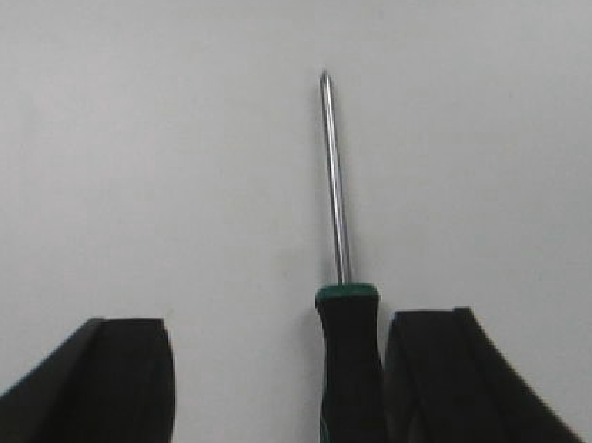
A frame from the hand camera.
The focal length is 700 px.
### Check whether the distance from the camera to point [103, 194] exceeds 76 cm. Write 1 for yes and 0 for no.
0

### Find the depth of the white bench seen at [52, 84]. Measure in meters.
From the viewpoint of this photo, the white bench seen at [52, 84] is 0.33 m away.

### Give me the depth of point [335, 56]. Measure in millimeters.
From the viewpoint of this photo, point [335, 56] is 324 mm away.

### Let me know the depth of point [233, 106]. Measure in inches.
Measured from the camera, point [233, 106] is 13 in away.

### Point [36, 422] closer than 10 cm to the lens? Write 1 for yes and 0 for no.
1

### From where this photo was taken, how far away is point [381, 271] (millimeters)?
Point [381, 271] appears at a camera distance of 301 mm.

